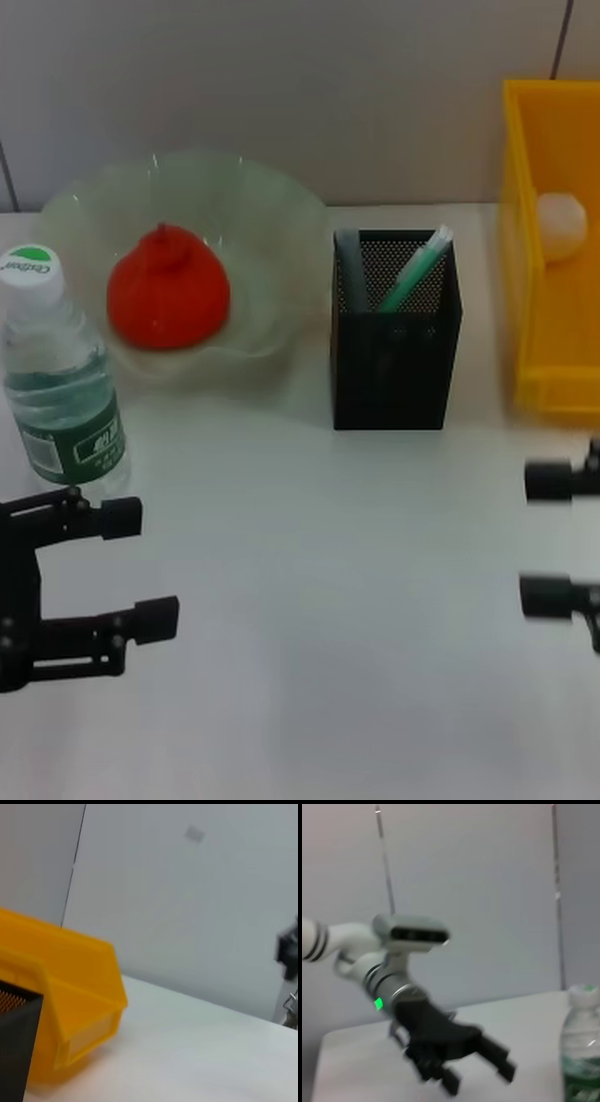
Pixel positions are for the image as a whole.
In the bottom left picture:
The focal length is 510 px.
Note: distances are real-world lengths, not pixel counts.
(1) Straight-line distance, point [54, 975] to point [233, 815]?
Solution: approximately 43.2 cm
(2) I need to know: is point [233, 815] nearer the camera than point [112, 1034] is? Yes or no?
Solution: no
(3) Tell me how far it is between point [240, 956] and point [112, 1034].
Solution: approximately 38.8 cm
